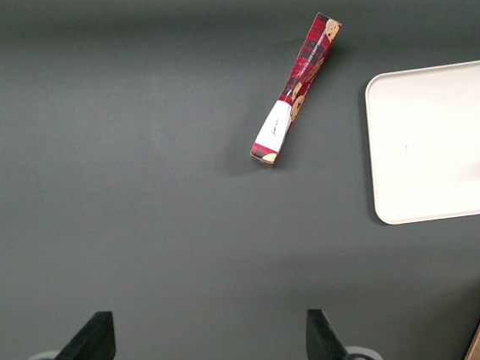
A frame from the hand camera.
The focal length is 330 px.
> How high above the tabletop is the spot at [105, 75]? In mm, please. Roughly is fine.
It's 0 millimeters up.
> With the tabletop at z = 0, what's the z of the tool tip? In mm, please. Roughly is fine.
The tips are 438 millimeters up.
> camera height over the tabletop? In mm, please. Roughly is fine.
The camera is at 596 millimeters.
